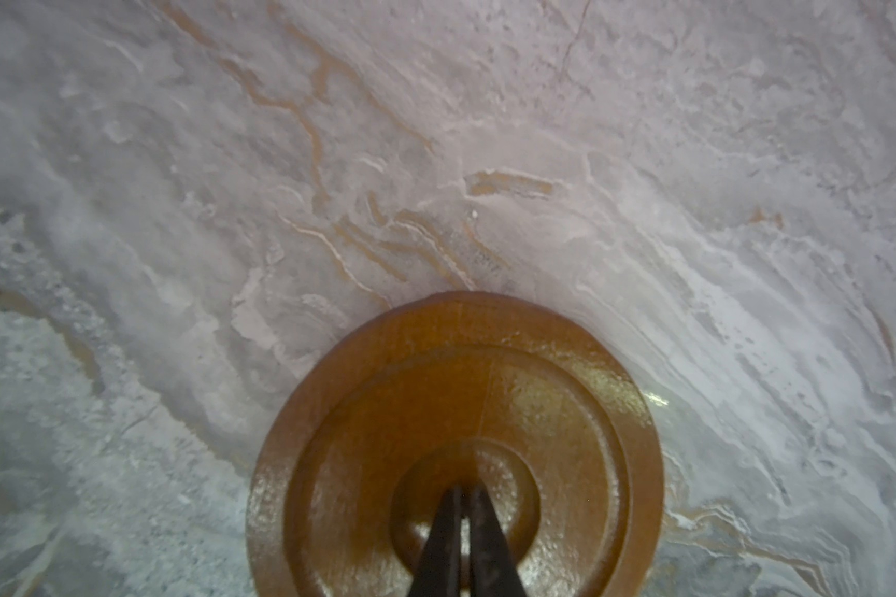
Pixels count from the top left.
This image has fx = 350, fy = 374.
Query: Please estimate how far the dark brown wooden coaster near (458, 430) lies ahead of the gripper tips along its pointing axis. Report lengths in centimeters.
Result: The dark brown wooden coaster near (458, 430): 0.7 centimeters.
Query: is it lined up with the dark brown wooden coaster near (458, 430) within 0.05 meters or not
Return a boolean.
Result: True
